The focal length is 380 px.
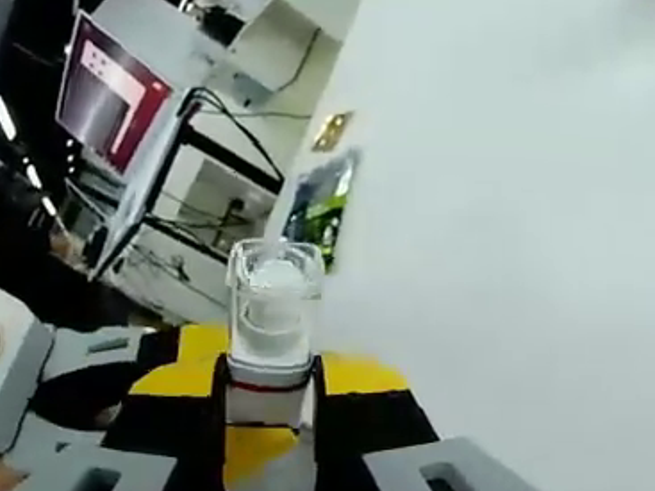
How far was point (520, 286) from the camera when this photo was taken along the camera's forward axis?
0.20 m

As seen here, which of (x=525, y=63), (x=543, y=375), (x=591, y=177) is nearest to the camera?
(x=543, y=375)

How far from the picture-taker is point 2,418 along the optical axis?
4.31 inches

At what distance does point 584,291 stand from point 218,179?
2.07 m

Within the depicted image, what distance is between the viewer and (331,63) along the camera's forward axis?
295.3cm

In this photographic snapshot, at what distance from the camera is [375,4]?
60.9cm

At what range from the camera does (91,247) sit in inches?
25.39

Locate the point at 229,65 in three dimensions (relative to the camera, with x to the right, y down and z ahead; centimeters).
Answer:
(-105.4, -199.3, 374.2)

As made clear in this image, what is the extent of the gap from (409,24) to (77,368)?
0.55m

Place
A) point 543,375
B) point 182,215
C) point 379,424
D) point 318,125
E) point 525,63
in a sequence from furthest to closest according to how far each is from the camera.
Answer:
1. point 182,215
2. point 318,125
3. point 525,63
4. point 543,375
5. point 379,424

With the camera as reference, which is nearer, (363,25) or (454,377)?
(454,377)

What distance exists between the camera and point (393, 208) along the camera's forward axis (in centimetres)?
33.5

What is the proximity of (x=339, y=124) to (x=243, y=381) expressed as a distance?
1.439 feet

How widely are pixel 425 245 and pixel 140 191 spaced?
15.15 inches

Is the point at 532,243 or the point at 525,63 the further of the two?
the point at 525,63

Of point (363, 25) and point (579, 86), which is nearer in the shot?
point (579, 86)

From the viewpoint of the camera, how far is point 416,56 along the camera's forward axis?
417 millimetres

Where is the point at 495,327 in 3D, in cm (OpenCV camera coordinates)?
(10.0, 5.1, 20.6)

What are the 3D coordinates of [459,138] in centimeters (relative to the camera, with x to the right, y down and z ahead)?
(11.6, -8.8, 30.3)

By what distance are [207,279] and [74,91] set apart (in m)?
1.33

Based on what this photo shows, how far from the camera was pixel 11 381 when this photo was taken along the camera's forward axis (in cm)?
12.0

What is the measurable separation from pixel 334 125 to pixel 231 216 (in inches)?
70.40

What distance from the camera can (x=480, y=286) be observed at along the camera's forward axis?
0.23 metres
